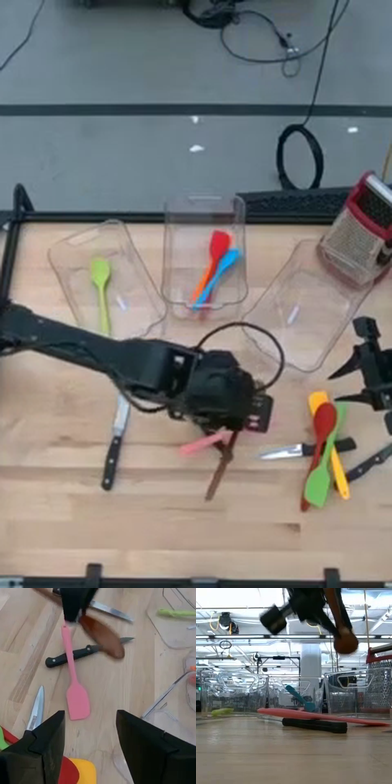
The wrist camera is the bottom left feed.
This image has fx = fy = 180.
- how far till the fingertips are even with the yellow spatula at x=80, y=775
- Around 102 mm forward.
